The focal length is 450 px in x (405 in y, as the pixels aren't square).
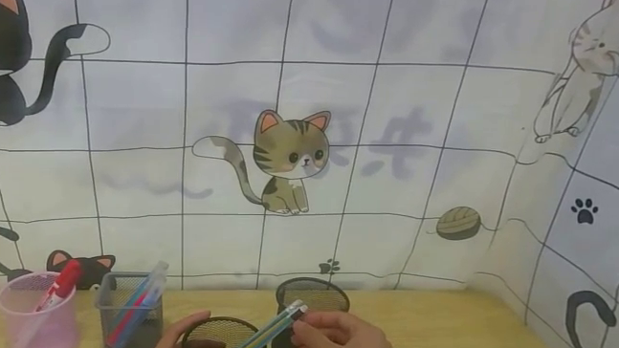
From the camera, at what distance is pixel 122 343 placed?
0.524 metres

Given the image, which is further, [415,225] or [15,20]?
[415,225]

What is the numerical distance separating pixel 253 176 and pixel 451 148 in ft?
0.897

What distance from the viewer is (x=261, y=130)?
600mm

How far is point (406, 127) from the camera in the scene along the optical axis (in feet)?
2.171

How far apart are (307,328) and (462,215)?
0.373 meters

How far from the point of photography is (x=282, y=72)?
575 millimetres

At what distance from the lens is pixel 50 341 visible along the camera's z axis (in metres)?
0.505

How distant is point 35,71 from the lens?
1.543ft

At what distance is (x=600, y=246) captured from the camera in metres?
0.580

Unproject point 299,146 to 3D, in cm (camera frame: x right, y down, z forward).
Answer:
(-1.5, -4.1, 62.2)

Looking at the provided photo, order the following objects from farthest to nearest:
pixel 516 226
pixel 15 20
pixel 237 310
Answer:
pixel 516 226 > pixel 237 310 > pixel 15 20

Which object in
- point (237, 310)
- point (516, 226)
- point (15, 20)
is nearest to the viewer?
point (15, 20)

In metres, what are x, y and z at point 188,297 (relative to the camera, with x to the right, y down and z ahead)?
(-0.188, 0.216, 0.683)

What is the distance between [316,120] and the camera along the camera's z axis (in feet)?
2.008

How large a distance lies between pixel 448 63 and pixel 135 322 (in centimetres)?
54.0

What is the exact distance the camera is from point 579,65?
0.581m

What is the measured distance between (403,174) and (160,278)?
1.238 feet

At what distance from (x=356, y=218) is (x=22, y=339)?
1.615 feet

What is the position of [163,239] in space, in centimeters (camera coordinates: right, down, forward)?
(-21.3, 10.6, 63.6)

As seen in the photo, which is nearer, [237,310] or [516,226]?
[237,310]

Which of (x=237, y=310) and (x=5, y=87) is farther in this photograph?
(x=237, y=310)

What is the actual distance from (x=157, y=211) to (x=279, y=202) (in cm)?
17.5
